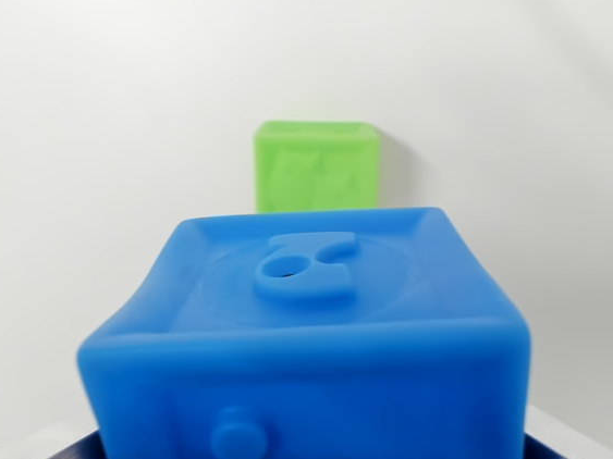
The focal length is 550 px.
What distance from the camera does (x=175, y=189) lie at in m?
0.291

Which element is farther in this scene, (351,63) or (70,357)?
(70,357)

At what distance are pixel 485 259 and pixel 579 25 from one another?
0.125 metres

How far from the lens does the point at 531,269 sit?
0.299m

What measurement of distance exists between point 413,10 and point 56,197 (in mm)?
204

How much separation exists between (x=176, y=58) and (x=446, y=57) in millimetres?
132

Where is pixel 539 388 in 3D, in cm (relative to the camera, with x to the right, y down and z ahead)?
(13.5, 9.3, 31.9)

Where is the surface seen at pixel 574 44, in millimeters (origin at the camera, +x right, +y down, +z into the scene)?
(130, -90, 265)

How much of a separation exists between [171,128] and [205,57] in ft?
0.131

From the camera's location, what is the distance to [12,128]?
284 mm

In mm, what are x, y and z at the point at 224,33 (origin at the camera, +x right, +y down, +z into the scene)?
(-39, -95, 269)

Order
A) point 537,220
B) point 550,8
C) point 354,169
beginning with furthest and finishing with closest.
point 537,220
point 550,8
point 354,169

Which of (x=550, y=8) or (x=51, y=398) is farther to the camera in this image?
(x=51, y=398)

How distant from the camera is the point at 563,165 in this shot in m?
0.282

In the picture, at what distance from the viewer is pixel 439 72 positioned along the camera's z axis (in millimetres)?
271

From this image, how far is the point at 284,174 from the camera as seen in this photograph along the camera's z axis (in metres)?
0.237

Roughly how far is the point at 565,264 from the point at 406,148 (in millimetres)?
109

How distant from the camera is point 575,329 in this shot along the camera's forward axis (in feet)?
1.010

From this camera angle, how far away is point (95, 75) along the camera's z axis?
27.6cm

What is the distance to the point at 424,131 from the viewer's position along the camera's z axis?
0.916ft

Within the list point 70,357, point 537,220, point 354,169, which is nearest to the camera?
point 354,169

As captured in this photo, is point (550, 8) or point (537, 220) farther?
point (537, 220)

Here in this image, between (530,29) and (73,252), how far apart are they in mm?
261
